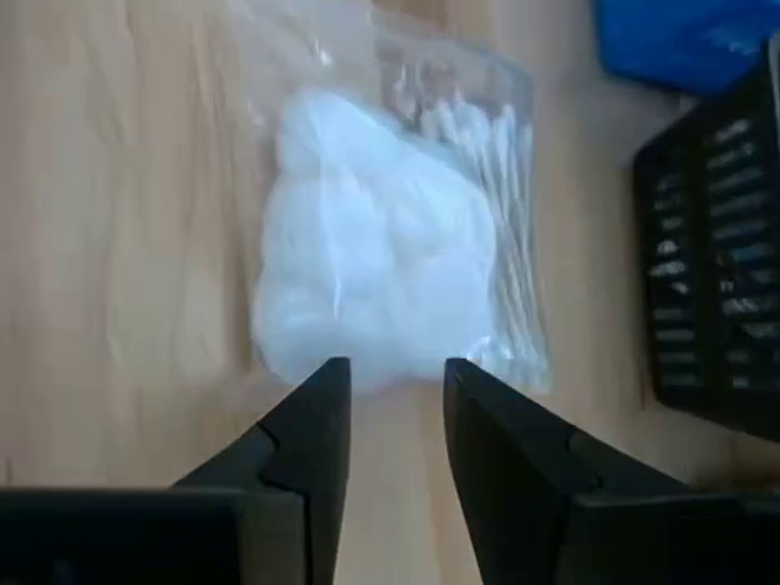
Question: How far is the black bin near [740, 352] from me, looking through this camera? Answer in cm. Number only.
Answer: 14.7

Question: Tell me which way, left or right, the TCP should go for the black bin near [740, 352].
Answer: right

